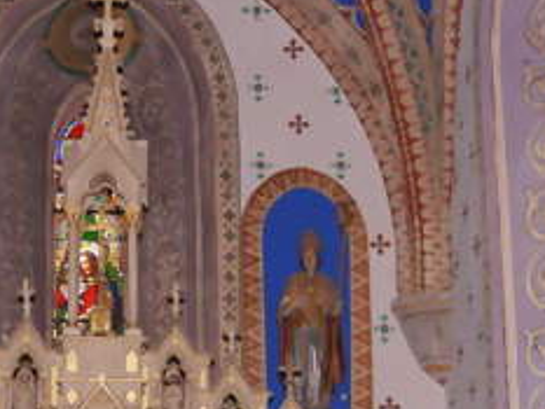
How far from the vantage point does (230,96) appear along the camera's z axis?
1894 centimetres

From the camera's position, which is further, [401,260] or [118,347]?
[401,260]

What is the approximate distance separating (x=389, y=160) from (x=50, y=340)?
3606mm

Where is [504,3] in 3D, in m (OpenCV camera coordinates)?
(1.89, -1.65, 16.49)

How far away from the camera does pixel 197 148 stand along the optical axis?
19006 millimetres

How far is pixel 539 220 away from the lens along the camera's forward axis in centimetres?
1552

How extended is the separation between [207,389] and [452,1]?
4.58m

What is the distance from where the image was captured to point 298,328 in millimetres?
18073

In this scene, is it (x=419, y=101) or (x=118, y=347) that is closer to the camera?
(x=118, y=347)

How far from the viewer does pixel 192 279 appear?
18.7m

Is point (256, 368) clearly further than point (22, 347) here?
Yes

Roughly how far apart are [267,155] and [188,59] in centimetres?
128

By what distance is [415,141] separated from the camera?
1814cm

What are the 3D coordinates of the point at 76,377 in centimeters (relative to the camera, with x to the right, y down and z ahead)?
(-141, 124, 1418)

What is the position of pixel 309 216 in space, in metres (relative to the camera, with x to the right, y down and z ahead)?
(0.35, 0.11, 18.63)

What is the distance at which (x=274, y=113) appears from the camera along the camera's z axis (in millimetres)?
18904

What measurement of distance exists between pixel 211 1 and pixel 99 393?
6.11m

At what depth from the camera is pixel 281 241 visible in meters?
18.6

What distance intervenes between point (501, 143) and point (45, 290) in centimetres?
483

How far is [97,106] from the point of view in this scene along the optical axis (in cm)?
1515

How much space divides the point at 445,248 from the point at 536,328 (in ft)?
8.31
